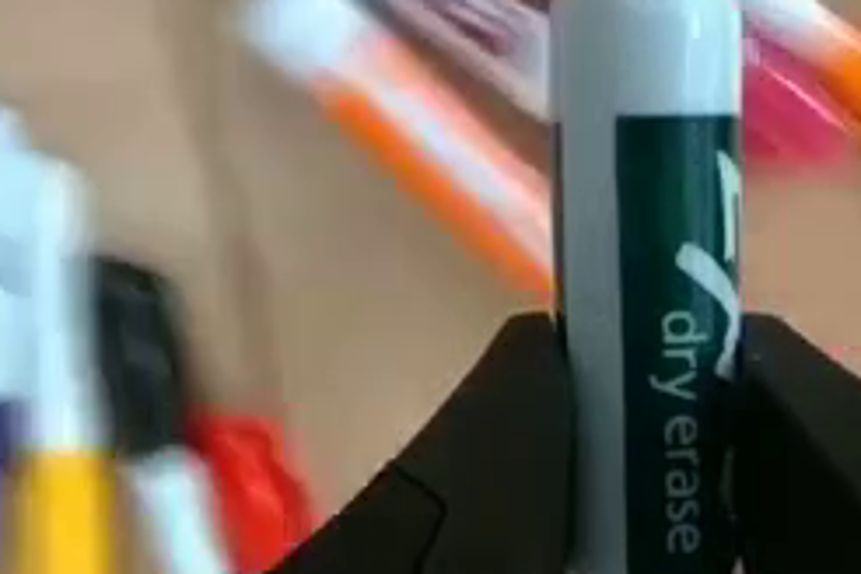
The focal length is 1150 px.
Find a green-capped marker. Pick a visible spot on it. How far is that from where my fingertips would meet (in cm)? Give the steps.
Where the fingertips would meet: at (666, 386), depth ~ 10.9 cm
Green-capped marker: at (635, 89), depth ~ 9.1 cm
Forward = object depth - fingertip depth = 9.1 - 10.9 = -1.8 cm
Right of the fingertips ~ -0.4 cm
Down from the fingertips ~ -2.7 cm
Straight-line distance = sqrt(forward**2 + right**2 + down**2) = sqrt((-1.8)**2 + (-0.4)**2 + (-2.7)**2) = 3.3 cm
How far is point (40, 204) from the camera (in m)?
0.20
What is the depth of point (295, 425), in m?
0.21
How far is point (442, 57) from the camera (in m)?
0.21
